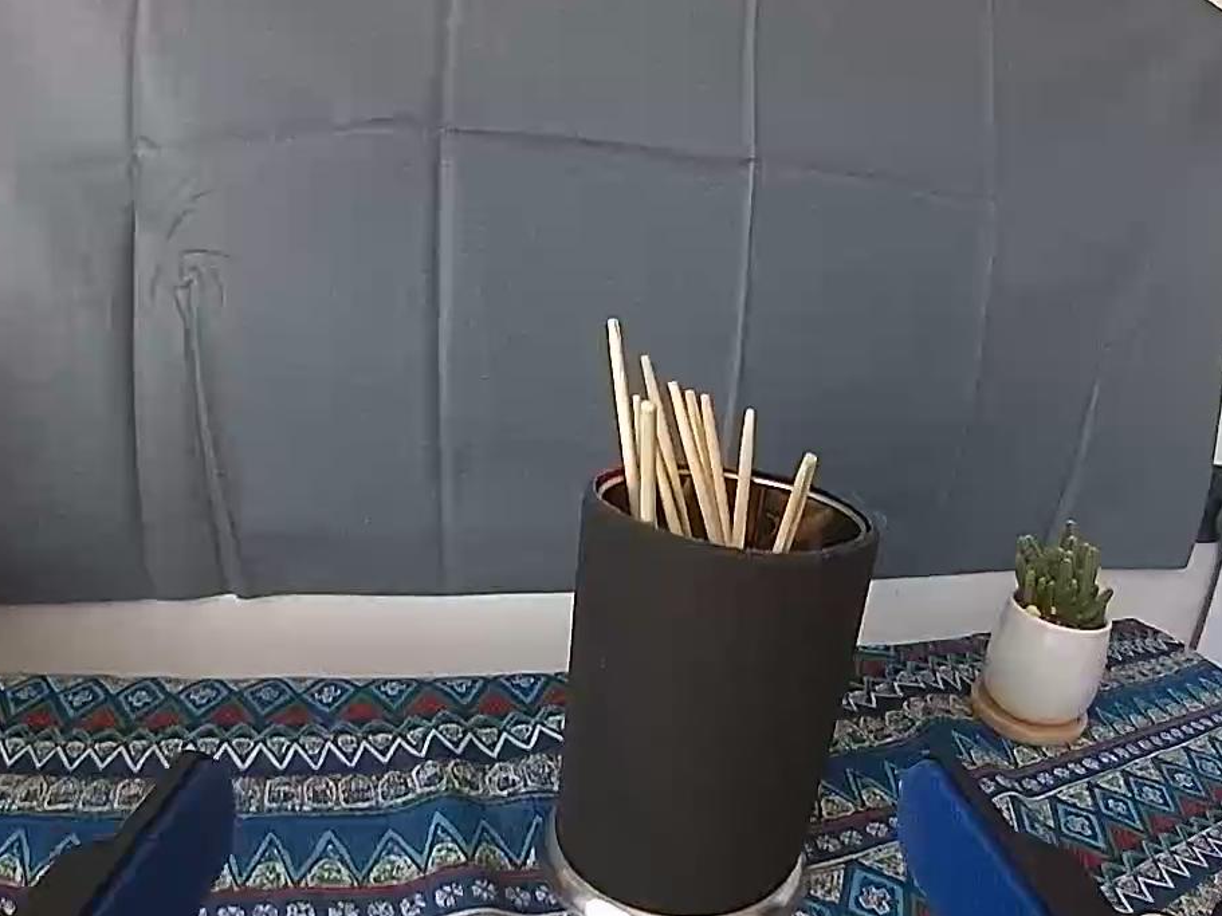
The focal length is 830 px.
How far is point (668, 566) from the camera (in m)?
0.256
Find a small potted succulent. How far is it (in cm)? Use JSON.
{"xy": [1045, 660], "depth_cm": 42.6}
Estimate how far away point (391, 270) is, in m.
0.491
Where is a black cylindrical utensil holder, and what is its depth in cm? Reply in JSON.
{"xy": [710, 660], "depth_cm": 26.0}
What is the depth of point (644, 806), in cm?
28.4
